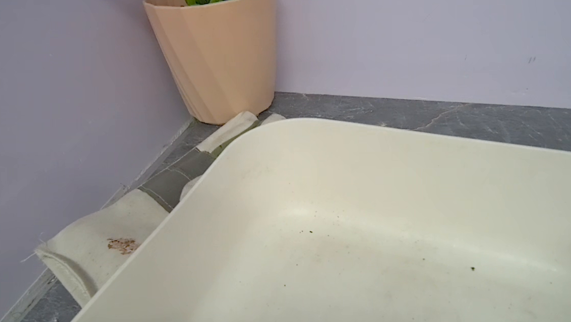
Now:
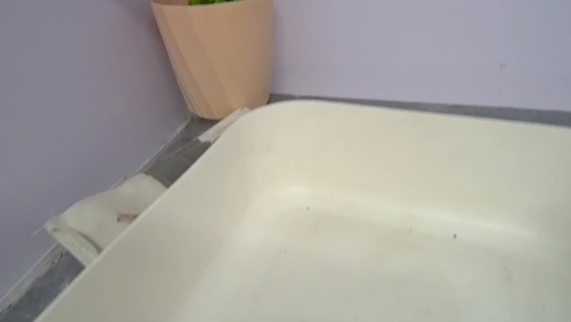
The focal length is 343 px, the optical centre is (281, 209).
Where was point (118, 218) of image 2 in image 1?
[109, 244]
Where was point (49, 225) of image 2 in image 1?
[39, 252]
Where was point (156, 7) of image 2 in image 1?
[149, 7]
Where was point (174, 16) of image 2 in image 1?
[167, 18]
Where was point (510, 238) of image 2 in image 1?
[535, 272]
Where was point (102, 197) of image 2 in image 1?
[95, 219]
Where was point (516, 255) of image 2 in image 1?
[542, 292]
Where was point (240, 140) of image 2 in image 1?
[235, 165]
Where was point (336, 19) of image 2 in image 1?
[345, 10]
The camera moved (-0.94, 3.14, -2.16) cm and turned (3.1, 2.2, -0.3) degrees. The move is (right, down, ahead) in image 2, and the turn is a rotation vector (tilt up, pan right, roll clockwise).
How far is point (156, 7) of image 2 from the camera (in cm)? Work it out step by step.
In image 1: (149, 7)
Lens distortion: small, but non-square pixels can throw off triangulation
Estimated depth ≈ 34.7 cm
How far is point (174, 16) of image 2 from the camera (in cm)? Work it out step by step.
In image 1: (167, 18)
Lens distortion: small, but non-square pixels can throw off triangulation
Estimated depth ≈ 33.9 cm
